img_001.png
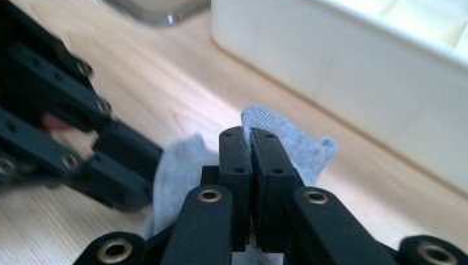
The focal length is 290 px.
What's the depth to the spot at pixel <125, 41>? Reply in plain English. Along the camera's viewing axis, the spot at pixel <125, 41> is 23.8 centimeters out.
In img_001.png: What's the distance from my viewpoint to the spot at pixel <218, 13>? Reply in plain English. Seen from the camera, the spot at pixel <218, 13> lies at a depth of 22.0 centimeters.
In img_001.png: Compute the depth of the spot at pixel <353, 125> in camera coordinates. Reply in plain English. In camera coordinates, the spot at pixel <353, 125> has a depth of 20.3 centimeters.
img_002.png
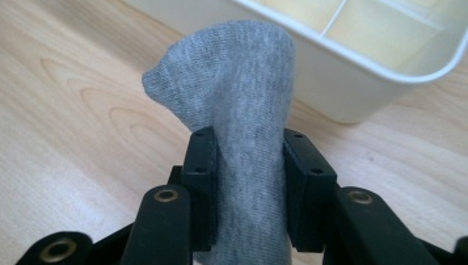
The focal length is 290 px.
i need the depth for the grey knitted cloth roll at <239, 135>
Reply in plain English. From the viewpoint of this photo, the grey knitted cloth roll at <239, 135> is 8.8 centimeters away.
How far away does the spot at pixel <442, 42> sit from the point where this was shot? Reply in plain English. Measured from the camera, the spot at pixel <442, 42> is 15.6 centimeters away.
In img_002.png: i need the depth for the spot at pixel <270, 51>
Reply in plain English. The z-distance from the camera to the spot at pixel <270, 51> is 9.5 centimeters.
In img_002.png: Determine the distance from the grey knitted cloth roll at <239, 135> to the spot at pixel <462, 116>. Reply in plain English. As the crow flies, the grey knitted cloth roll at <239, 135> to the spot at pixel <462, 116> is 19.7 centimeters.
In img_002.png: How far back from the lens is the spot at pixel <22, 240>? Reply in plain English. The z-distance from the camera to the spot at pixel <22, 240> is 18.1 centimeters.
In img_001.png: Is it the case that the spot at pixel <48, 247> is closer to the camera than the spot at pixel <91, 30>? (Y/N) Y
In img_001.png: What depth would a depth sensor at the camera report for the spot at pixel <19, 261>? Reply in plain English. The depth of the spot at pixel <19, 261> is 12.8 centimeters.
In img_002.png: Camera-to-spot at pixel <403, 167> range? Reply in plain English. The camera depth at the spot at pixel <403, 167> is 19.3 centimeters.
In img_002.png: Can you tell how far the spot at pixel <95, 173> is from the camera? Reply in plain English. The estimated depth of the spot at pixel <95, 173> from the camera is 19.4 centimeters.
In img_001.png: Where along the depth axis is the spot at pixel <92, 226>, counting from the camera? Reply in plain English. The camera sees the spot at pixel <92, 226> at a depth of 14.3 centimeters.
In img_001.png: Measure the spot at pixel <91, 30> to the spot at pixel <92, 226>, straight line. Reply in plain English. The distance separating the spot at pixel <91, 30> and the spot at pixel <92, 226> is roughly 17.4 centimeters.
